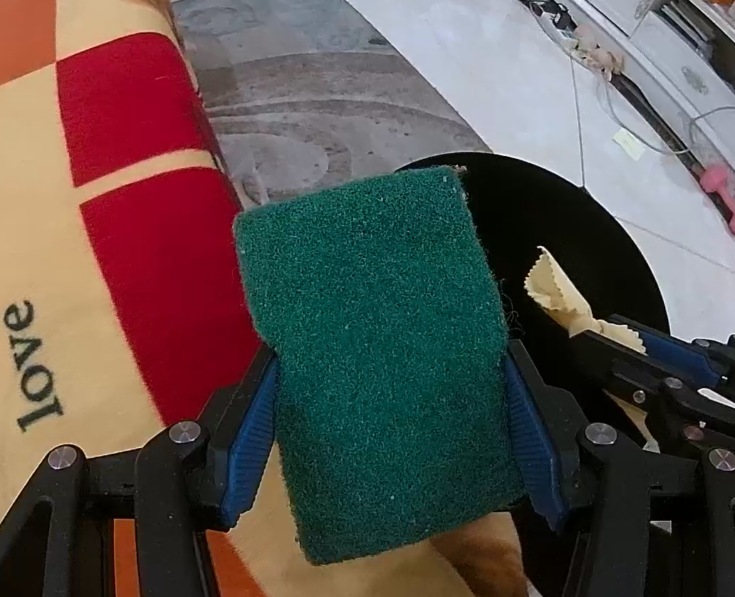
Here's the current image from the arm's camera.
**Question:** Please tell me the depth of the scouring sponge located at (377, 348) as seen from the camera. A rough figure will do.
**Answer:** 11 cm

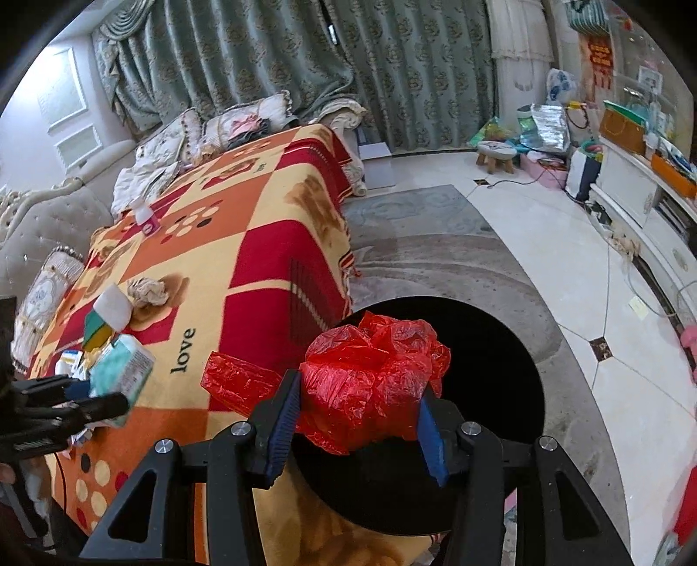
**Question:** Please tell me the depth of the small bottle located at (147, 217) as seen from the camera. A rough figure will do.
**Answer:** 47 cm

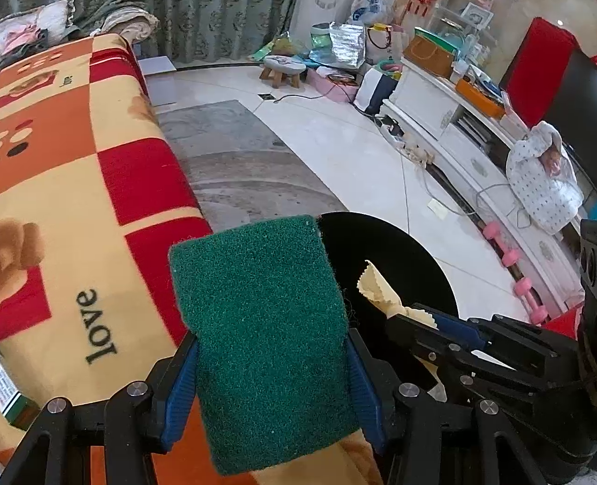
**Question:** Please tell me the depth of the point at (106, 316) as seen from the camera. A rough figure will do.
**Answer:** 16 cm

